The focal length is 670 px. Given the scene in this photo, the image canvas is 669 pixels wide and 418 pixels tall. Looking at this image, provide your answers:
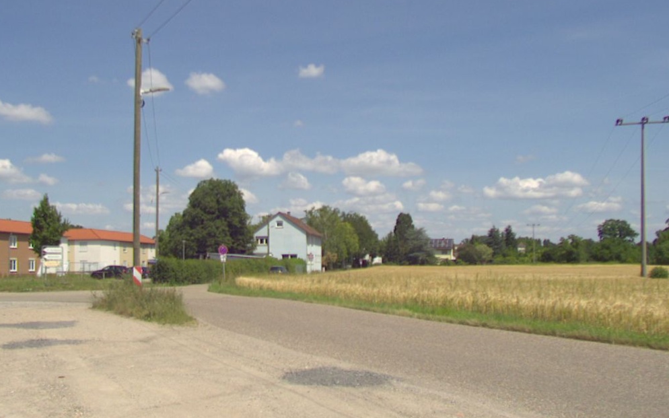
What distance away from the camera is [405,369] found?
900 centimetres

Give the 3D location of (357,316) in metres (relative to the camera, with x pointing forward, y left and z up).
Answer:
(16.67, -0.52, -2.59)

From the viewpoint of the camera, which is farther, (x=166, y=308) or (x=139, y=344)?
(x=166, y=308)

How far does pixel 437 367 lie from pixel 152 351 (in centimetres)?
486

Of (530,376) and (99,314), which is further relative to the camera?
(99,314)

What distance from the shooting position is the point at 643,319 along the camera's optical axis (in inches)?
508

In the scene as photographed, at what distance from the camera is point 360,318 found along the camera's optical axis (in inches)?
636

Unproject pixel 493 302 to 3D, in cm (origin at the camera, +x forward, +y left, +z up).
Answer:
(1645, -370, -218)

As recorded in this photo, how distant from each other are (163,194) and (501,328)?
139ft

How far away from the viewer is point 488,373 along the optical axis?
8518 millimetres

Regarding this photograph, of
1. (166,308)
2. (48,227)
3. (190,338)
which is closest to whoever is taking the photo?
(190,338)

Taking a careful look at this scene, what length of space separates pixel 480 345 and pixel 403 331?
232 centimetres

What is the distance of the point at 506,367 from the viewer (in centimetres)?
894

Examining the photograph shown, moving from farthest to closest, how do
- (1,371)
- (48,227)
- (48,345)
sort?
(48,227) → (48,345) → (1,371)

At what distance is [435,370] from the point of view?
29.0 ft

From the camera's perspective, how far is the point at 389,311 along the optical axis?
18149mm

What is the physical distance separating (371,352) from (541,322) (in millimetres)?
4957

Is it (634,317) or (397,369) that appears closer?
(397,369)

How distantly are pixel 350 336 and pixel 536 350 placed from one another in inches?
134

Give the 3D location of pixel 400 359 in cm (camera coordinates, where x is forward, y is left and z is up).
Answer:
(956, -91, -207)

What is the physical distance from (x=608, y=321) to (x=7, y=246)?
7558 cm

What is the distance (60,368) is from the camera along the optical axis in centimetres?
921

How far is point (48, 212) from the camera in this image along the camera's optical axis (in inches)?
1803
